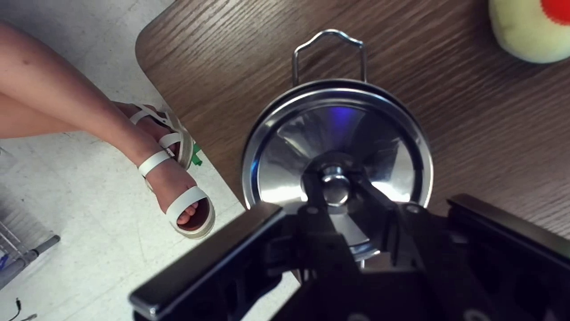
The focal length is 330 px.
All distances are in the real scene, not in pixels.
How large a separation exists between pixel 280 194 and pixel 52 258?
4.232ft

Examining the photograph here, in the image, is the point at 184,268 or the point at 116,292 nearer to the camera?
the point at 184,268

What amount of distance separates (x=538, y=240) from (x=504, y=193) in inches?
4.31

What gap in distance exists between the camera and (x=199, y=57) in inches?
7.62

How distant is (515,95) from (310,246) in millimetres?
153

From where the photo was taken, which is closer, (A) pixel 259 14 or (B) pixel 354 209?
(B) pixel 354 209

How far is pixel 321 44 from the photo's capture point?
18.2 centimetres

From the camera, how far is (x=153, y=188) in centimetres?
67.8

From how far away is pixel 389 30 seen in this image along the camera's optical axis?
0.17m

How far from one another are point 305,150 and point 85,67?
981mm

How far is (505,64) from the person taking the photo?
0.17 metres

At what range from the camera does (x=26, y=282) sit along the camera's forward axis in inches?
46.77

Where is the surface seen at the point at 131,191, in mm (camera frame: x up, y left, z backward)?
(-96, 481, -1022)

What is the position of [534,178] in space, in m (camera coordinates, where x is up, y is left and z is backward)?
(-0.010, -0.143, -0.188)

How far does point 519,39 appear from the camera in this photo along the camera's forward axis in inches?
5.67

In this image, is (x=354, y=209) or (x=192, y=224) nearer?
(x=354, y=209)

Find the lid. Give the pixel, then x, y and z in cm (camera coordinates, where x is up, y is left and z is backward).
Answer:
[294, 142], at (1.0, -0.5, -17.3)

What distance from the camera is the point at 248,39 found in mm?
186
